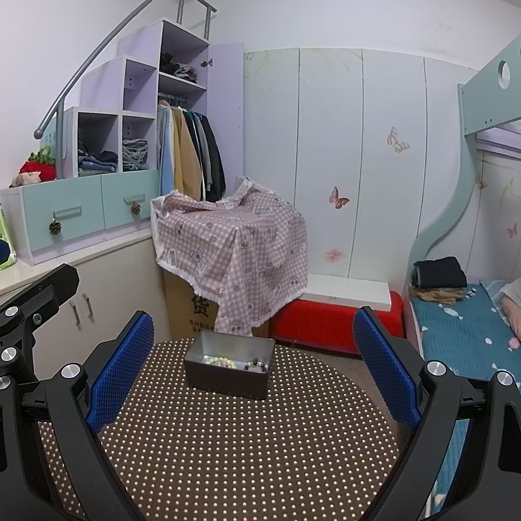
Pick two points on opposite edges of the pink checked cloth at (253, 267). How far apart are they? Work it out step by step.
Real span ~ 71.6 cm
Opposite edges: (197, 201), (285, 304)
Span in the image = sqrt((285 - 197)**2 + (304 - 201)**2) = 135 px
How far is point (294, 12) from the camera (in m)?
1.355
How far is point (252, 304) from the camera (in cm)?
119.2
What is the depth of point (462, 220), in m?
1.285
